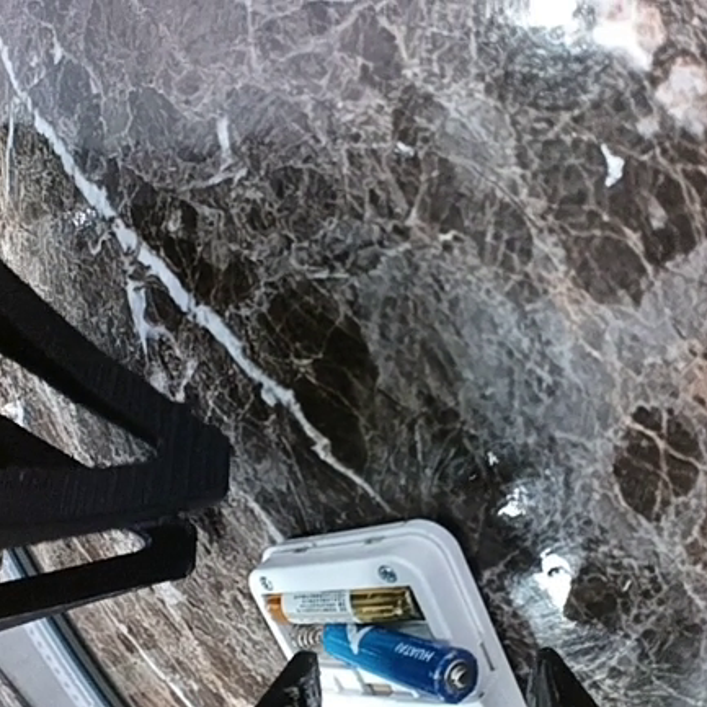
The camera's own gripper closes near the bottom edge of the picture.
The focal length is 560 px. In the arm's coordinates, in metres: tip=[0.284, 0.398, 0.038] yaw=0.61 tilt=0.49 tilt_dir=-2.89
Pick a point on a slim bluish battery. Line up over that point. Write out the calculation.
Slim bluish battery: pixel (435, 668)
Where the gripper would land: (430, 667)
Gap right in the image: about 0.001 m
Gap up in the image: about 0.001 m
Image right, in the arm's axes = (cos(yaw), sin(yaw)) = (cos(0.61), sin(0.61)) = (0.820, 0.573)
Image up, in the arm's axes = (-sin(yaw), cos(yaw)) = (-0.573, 0.820)
Move = gap right * image right + gap up * image up = 0.001 * (0.820, 0.573) + 0.001 * (-0.573, 0.820) = (0.000, 0.001) m
Target = tip + move = (0.284, 0.398) + (0.000, 0.001) = (0.284, 0.399) m
Distance to move = sqrt(0.000^2 + 0.001^2) = 0.001 m
Lined up before the move (within 0.02 m)? 0.001 < 0.02, so yes
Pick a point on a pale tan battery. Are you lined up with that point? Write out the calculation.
Pale tan battery: pixel (342, 606)
Where the gripper would land: (430, 667)
Gap right in the image: about -0.024 m
Gap up in the image: about 0.003 m
Image right, in the arm's axes = (cos(yaw), sin(yaw)) = (cos(0.61), sin(0.61)) = (0.820, 0.573)
Image up, in the arm's axes = (-sin(yaw), cos(yaw)) = (-0.573, 0.820)
Move = gap right * image right + gap up * image up = -0.024 * (0.820, 0.573) + 0.003 * (-0.573, 0.820) = (-0.021, -0.011) m
Target = tip + move = (0.284, 0.398) + (-0.021, -0.011) = (0.263, 0.387) m
Distance to move = sqrt((-0.021)^2 + (-0.011)^2) = 0.024 m
Lined up (within 0.02 m)? 0.024 >= 0.02, so no
